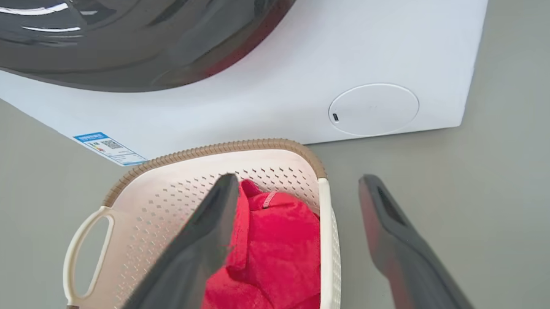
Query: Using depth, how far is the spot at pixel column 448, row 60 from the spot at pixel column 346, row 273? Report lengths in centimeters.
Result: 25.0 cm
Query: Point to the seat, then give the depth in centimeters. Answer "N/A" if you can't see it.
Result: N/A
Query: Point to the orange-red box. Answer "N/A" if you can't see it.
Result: N/A
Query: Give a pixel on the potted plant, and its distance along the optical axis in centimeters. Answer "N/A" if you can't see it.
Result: N/A
